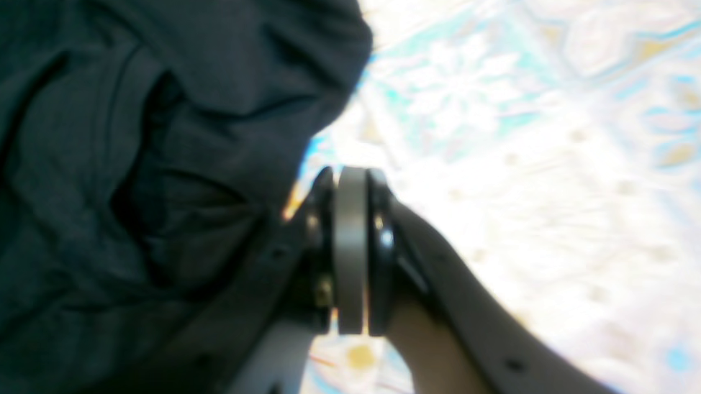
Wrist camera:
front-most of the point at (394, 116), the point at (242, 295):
The point at (242, 295)
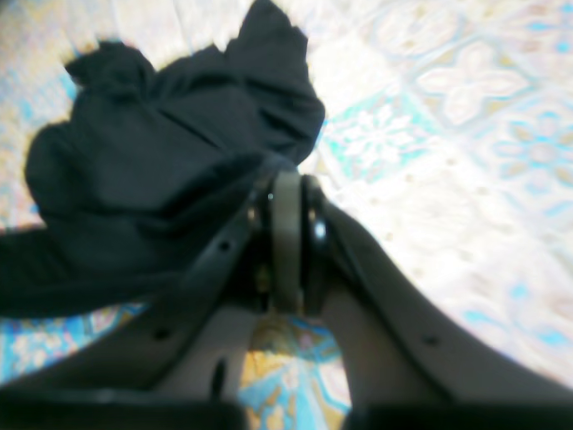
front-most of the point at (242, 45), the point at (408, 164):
The point at (408, 164)
